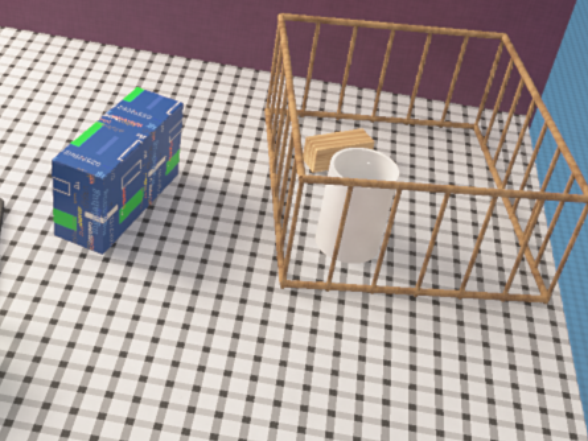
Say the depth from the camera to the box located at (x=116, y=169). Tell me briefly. Close to 87.6 cm.
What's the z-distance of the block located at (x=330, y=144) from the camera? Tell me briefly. Depth: 107.7 cm.
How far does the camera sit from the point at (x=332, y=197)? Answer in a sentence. I'd estimate 92.7 cm.
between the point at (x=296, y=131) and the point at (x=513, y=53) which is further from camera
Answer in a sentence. That's the point at (x=513, y=53).
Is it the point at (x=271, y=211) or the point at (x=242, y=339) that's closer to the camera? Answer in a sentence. The point at (x=242, y=339) is in front.
